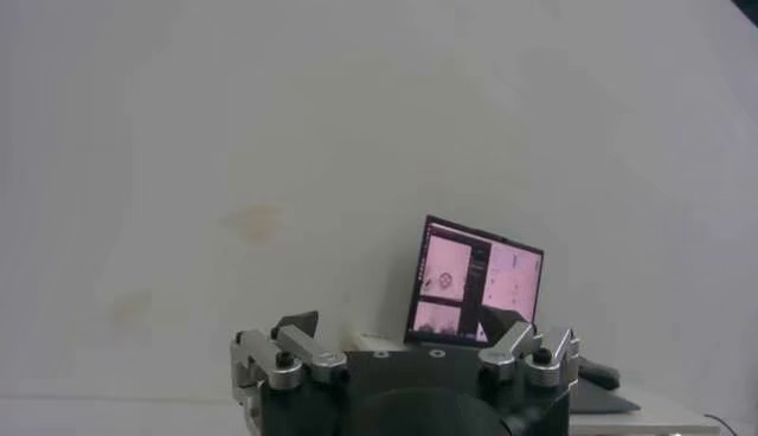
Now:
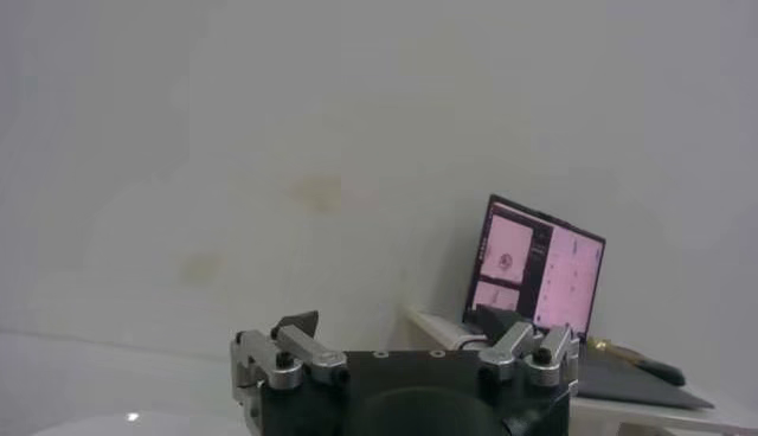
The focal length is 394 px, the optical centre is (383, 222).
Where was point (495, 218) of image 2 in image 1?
[433, 239]
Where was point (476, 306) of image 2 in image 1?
[418, 326]
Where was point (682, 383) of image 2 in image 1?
[616, 385]
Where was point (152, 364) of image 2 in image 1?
[74, 414]
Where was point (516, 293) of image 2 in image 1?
[458, 310]
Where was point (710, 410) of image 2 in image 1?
[637, 412]
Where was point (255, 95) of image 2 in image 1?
[181, 128]
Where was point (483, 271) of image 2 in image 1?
[424, 291]
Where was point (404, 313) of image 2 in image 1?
[346, 337]
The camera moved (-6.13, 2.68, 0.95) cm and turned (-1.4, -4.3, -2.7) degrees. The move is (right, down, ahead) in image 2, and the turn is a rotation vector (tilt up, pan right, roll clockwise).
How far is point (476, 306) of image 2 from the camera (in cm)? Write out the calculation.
In image 1: (418, 326)
Lens distortion: small
Without the rotation = (418, 326) rotated by (1.4, 4.3, 2.7) degrees = (443, 319)
Parallax in x = 443 - 476 = -33 px
Pixels from centre = 443 - 383 = 60 px
Depth = (focal length · move right - pixels from centre · move ahead) / parallax = (394 · (-6.13) - 60 · 0.95) / (-33) = (-2415.22 - 57) / (-33) = -2472.22 / (-33) = 74.9 cm
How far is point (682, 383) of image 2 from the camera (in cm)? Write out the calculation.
In image 1: (616, 385)
Lens distortion: small
Without the rotation = (616, 385) rotated by (1.4, 4.3, 2.7) degrees = (647, 393)
Parallax in x = 647 - 682 = -35 px
Pixels from centre = 647 - 383 = 264 px
Depth = (focal length · move right - pixels from centre · move ahead) / parallax = (394 · (-6.13) - 264 · 0.95) / (-35) = (-2415.22 - 250.8) / (-35) = -2666.02 / (-35) = 76.2 cm
